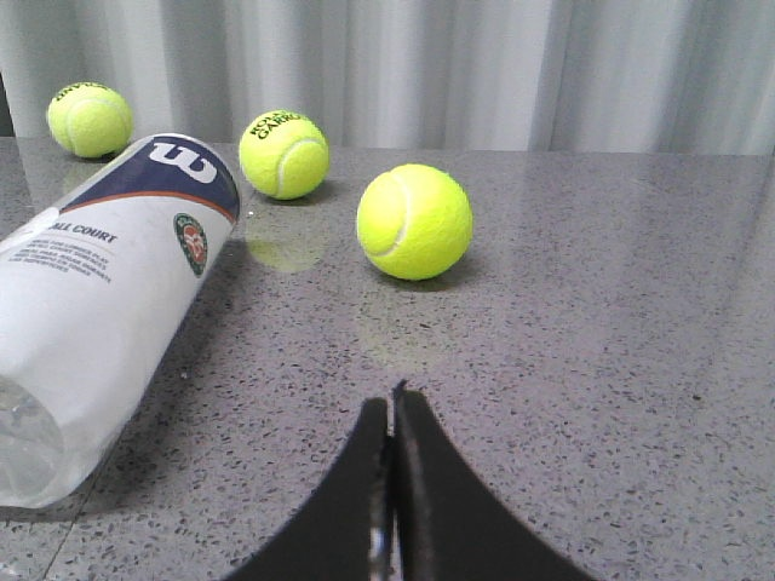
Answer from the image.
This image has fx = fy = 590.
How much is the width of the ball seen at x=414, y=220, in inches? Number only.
2.6
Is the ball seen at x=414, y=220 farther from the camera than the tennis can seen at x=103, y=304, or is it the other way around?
ball
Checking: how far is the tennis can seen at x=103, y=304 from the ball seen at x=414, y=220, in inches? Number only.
6.5
